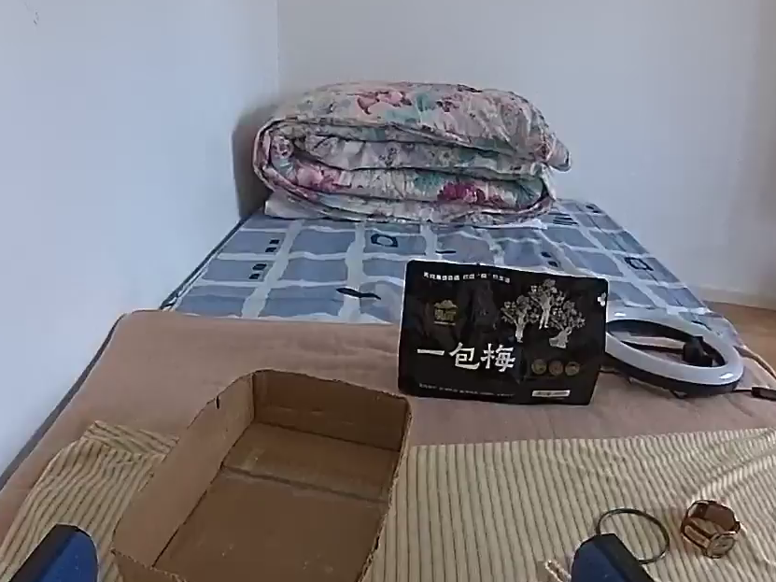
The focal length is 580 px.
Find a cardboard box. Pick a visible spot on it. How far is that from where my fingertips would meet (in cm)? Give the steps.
Where the fingertips would meet: pixel (327, 520), depth ~ 13.1 cm
Cardboard box: pixel (255, 530), depth ~ 45.5 cm
Ahead = object depth - fingertip depth = 45.5 - 13.1 = 32.4 cm
Right of the fingertips ~ -5.9 cm
Down from the fingertips ~ 9.6 cm
Straight-line distance = sqrt(ahead**2 + right**2 + down**2) = sqrt(32.4**2 + (-5.9)**2 + 9.6**2) = 34.3 cm
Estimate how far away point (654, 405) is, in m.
0.626
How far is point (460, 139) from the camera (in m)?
1.203
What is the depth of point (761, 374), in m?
0.690
